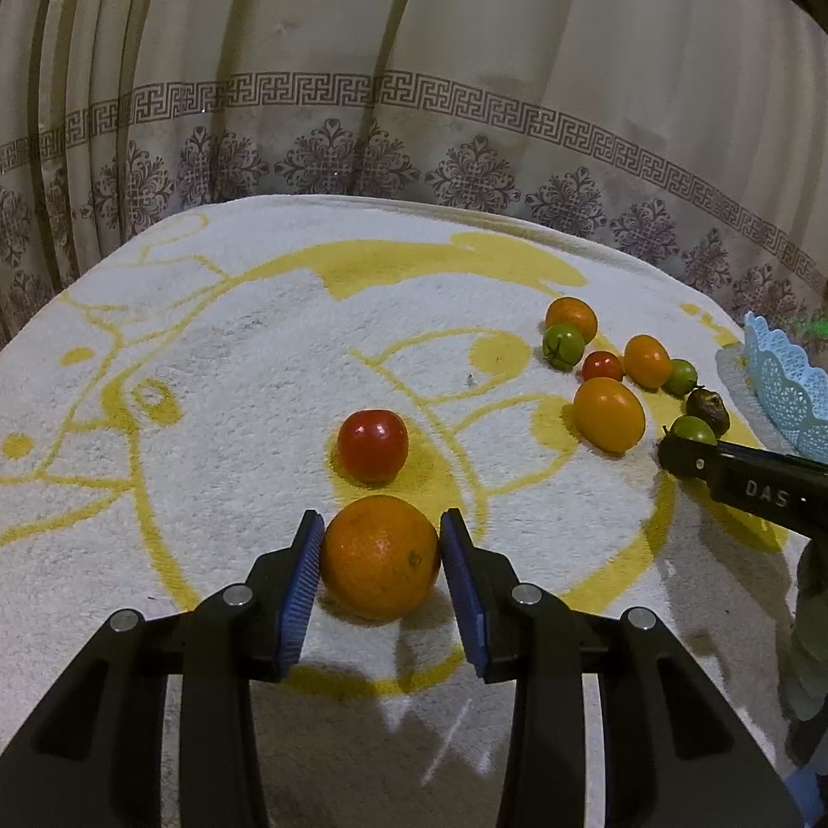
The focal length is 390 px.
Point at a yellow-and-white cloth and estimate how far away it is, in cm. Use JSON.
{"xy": [147, 441], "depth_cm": 15.3}
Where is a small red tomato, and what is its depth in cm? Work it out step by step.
Location: (373, 435)
Edge pixels: (372, 409), (372, 483)
Size in pixels = 483 - 409 = 74 px
Actual size ≈ 2.8 cm
Distance from the camera = focal length · actual size / size in pixels = 390 · 2.8 / 74 = 14.8 cm
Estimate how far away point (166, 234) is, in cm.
32.5
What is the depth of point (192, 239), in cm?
31.0
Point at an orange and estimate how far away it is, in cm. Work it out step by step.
Location: (380, 547)
Edge pixels: (324, 539), (436, 576)
Size in pixels = √((436 - 324)² + (576 - 539)²) = 118 px
Actual size ≈ 3.5 cm
Distance from the camera = focal length · actual size / size in pixels = 390 · 3.5 / 118 = 11.6 cm
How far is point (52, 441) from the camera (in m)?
0.141
